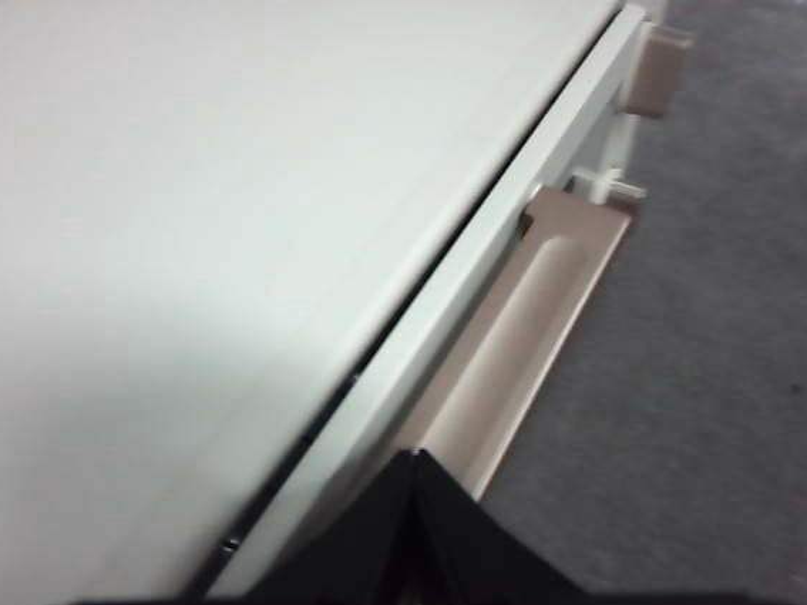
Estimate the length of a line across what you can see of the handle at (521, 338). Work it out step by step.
Real size ≈ 2.1 cm
Opposite edges: (476, 312), (555, 358)
Size in the image = √((555 - 476)² + (358 - 312)²) = 91 px
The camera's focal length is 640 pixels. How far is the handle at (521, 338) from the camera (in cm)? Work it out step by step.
Depth = focal length × real size / size in the image = 640 × 2.1 / 91 = 14.8 cm
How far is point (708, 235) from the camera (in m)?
0.400
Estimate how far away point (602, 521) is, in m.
0.312
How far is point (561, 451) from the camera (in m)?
0.333
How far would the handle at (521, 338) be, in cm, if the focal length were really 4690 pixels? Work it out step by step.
Depth = focal length × real size / size in the image = 4690 × 2.1 / 91 = 108.2 cm
